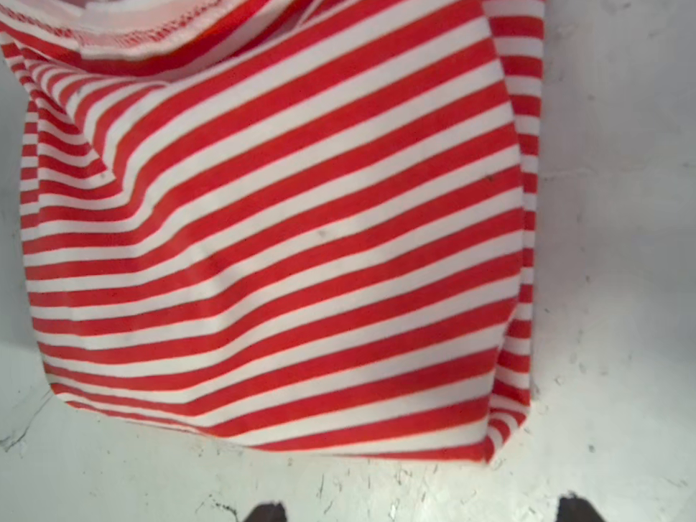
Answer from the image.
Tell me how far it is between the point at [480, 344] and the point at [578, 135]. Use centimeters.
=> 6 centimeters.
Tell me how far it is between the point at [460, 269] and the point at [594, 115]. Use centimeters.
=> 5 centimeters.
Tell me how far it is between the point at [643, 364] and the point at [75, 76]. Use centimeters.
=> 20 centimeters.
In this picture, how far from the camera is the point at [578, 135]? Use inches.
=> 5 inches.
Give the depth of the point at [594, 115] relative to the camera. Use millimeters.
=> 119 millimeters.
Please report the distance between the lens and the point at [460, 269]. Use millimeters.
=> 117 millimeters.
